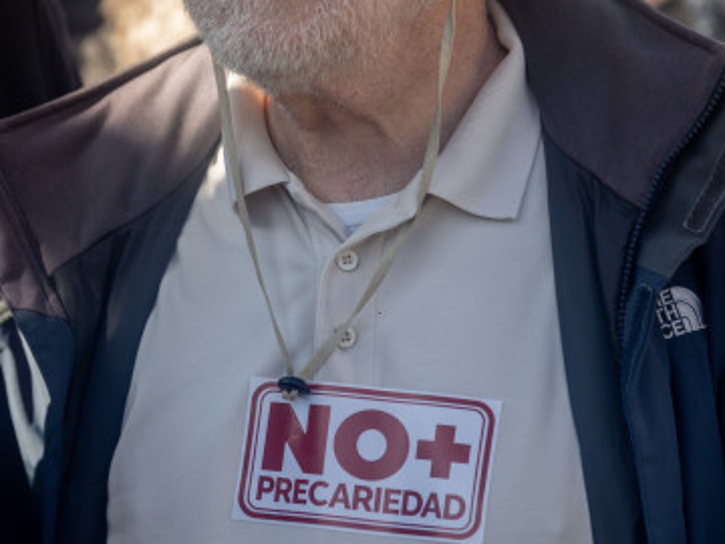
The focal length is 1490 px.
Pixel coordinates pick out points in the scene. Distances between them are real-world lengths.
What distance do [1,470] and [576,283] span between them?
0.92m

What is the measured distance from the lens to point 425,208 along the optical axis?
2202 millimetres

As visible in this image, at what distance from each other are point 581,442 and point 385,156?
568mm

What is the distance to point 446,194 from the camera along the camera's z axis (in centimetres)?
218

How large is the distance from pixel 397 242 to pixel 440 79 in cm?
27

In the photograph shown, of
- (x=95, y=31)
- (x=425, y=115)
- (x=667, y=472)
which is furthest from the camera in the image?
(x=95, y=31)

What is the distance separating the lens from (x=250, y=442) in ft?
6.94

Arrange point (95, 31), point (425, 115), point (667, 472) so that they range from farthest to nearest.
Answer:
point (95, 31), point (425, 115), point (667, 472)

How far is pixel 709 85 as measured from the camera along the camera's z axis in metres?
2.14

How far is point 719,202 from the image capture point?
2.02 metres

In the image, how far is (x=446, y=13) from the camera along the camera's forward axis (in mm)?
2359

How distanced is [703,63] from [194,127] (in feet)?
2.62

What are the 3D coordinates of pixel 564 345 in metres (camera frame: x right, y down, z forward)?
(0.28, 0.10, 2.07)

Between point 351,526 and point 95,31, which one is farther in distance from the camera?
point 95,31

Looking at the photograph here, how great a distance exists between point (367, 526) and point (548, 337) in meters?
0.37

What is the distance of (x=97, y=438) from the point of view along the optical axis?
7.13ft

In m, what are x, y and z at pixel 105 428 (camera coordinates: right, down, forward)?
(-0.38, 0.23, 2.17)

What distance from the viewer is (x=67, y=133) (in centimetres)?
234

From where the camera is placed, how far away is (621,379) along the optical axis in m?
2.01

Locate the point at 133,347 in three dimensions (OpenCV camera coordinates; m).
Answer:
(-0.34, 0.11, 2.20)

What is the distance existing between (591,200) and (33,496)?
36.9 inches

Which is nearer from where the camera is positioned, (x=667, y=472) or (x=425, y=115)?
(x=667, y=472)
